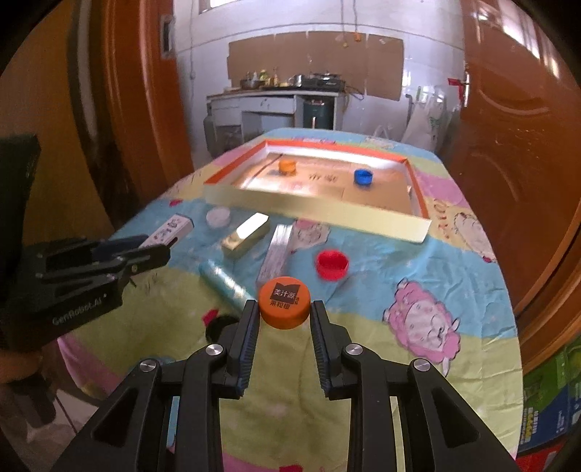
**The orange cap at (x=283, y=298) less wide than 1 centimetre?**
nope

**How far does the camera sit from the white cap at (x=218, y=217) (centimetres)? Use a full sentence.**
In camera coordinates, the white cap at (x=218, y=217) has a depth of 26.6 centimetres.

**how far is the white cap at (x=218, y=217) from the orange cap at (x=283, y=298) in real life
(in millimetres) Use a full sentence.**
The white cap at (x=218, y=217) lies at a distance from the orange cap at (x=283, y=298) of about 179 millimetres.

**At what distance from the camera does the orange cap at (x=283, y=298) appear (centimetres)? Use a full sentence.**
Measured from the camera, the orange cap at (x=283, y=298) is 12.1 centimetres away.

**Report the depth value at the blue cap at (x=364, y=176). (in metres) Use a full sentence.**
The camera is separated from the blue cap at (x=364, y=176) by 0.332 metres.

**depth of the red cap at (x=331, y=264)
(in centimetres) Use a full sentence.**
Looking through the camera, the red cap at (x=331, y=264) is about 21.0 centimetres away.

